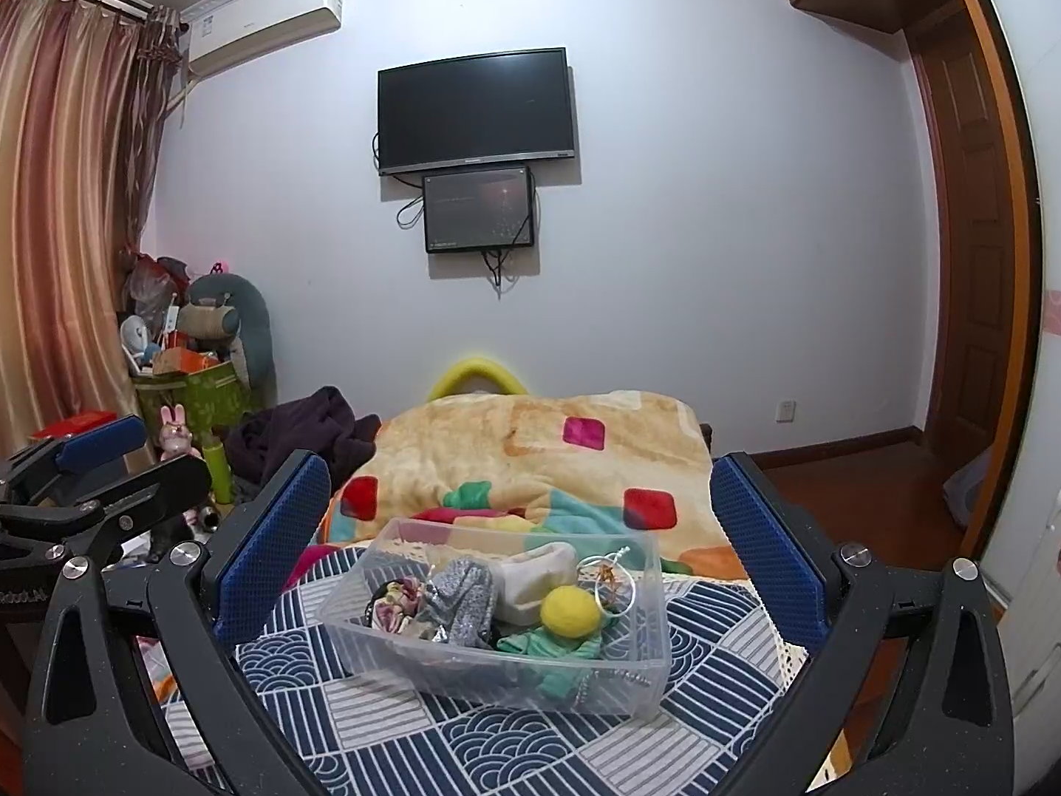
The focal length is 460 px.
### With the gripper opened to 0.83 m, will the smaller screen at (479, 211) fit between the fingers?
Yep

### Can you see whether the multicoloured patch blanket at (553, 463) or the TV at (477, 109) is farther from the camera?
TV

### camera to the smaller screen at (479, 211) distance pls
Give it in meters. No need to be exact. Digits only.
1.6

